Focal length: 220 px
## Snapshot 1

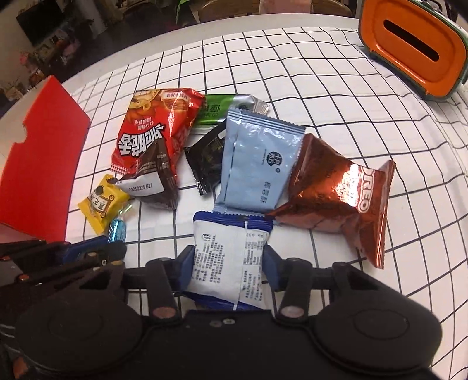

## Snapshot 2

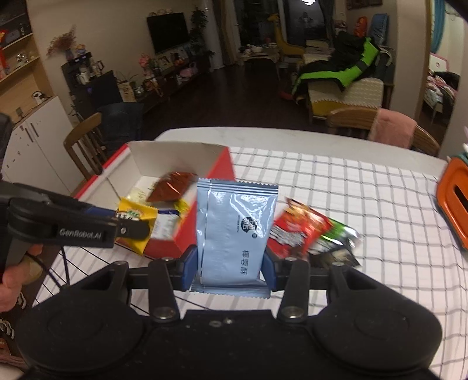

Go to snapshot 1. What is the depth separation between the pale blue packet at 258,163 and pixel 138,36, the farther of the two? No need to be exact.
~76 in
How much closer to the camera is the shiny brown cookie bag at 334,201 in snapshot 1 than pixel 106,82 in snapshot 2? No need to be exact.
66 in
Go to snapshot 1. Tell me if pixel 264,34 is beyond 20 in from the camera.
nope
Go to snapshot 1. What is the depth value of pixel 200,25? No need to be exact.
~14 in
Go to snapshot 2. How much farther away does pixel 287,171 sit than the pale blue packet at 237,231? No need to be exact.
~13 in
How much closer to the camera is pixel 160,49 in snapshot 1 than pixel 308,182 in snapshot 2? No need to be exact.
4 in
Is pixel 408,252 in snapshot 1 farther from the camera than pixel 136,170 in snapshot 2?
nope
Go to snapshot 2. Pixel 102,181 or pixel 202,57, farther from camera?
pixel 202,57
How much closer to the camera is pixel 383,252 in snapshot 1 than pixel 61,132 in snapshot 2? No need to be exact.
53 in
